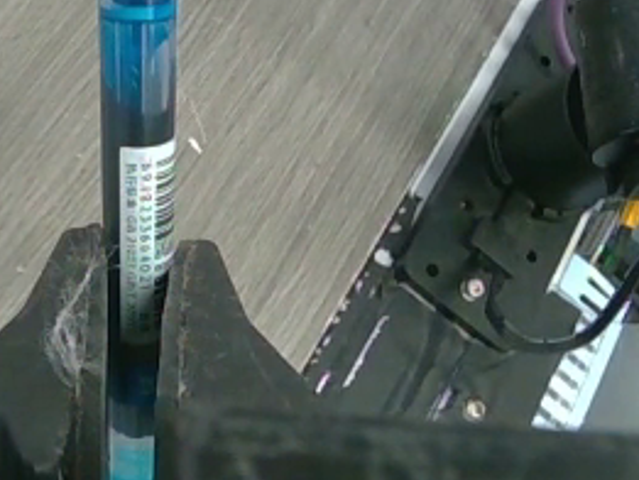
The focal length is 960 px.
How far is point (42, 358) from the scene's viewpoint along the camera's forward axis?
0.304ft

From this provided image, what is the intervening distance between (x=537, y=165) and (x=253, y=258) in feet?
0.461

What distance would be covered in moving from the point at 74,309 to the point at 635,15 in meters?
0.332

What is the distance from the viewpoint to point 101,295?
11.0cm

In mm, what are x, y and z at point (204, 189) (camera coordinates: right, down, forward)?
(-52, -23, 429)

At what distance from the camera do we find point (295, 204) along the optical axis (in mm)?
449

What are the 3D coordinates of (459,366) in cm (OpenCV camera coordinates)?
(6.2, 5.7, 46.8)

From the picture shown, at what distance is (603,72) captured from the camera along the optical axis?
39.5cm

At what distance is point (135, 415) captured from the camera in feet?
0.435

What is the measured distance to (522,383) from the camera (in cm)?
48.1

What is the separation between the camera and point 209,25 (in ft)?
1.474

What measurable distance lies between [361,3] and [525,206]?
0.129 metres

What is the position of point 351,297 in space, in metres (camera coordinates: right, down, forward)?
(0.013, 0.025, 0.452)

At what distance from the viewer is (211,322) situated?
10.7cm

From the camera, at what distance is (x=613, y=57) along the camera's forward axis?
1.282 feet
